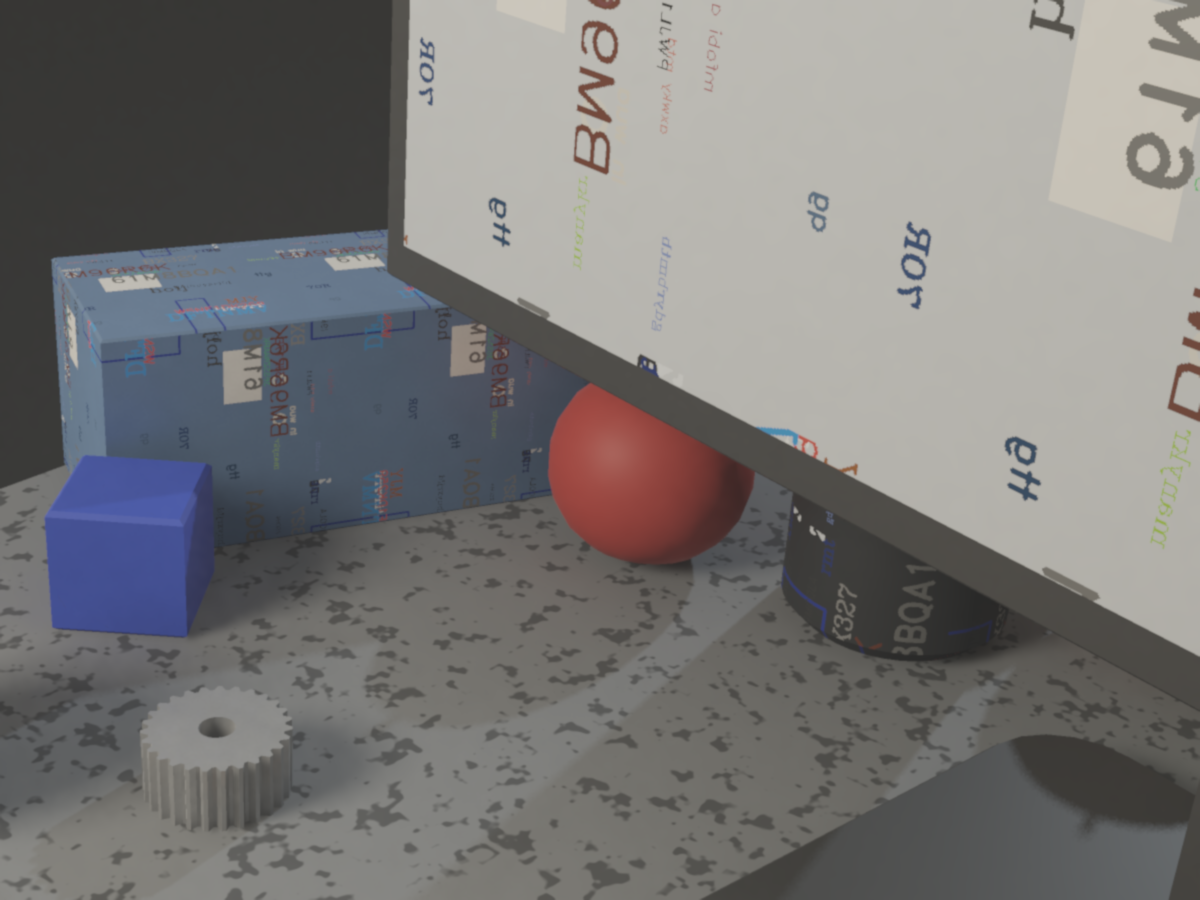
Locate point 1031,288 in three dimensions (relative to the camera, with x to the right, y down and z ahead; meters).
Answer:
(0.084, -0.031, 0.353)

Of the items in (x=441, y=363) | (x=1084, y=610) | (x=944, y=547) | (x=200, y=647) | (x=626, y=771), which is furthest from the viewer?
(x=441, y=363)

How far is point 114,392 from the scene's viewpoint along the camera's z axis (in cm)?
52.0

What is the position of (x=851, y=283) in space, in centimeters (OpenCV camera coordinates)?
(5.4, -3.6, 38.9)

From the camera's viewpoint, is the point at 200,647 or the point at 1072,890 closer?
the point at 1072,890

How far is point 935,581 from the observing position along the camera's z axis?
50.8 centimetres

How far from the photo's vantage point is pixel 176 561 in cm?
49.8

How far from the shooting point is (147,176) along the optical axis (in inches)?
134.16

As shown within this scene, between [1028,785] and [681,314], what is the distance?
0.149 m

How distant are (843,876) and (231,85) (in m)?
3.825

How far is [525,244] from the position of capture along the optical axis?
0.474 metres

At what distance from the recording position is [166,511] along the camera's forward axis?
497 millimetres

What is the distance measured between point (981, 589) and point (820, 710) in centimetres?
12.7

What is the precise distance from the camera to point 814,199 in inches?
15.40

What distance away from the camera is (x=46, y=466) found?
91.17 inches

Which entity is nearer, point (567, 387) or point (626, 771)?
point (626, 771)

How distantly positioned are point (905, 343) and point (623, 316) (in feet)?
0.299
